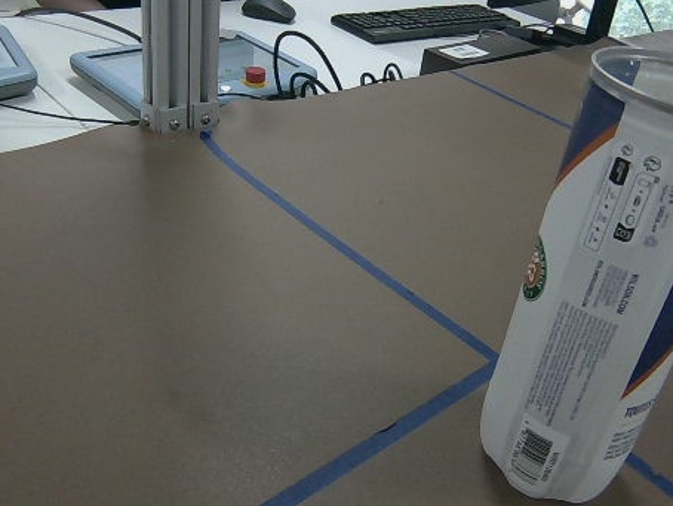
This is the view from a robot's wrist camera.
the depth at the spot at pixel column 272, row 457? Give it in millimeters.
Close to 353 mm.
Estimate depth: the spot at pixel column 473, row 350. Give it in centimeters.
Looks like 43.8 cm.
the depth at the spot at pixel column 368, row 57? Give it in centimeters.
122.8 cm.
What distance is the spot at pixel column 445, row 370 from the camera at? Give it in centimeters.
Maybe 41.9 cm.
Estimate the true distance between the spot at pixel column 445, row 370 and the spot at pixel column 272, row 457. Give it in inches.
About 4.8 in.
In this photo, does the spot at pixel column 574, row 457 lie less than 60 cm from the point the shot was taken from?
Yes
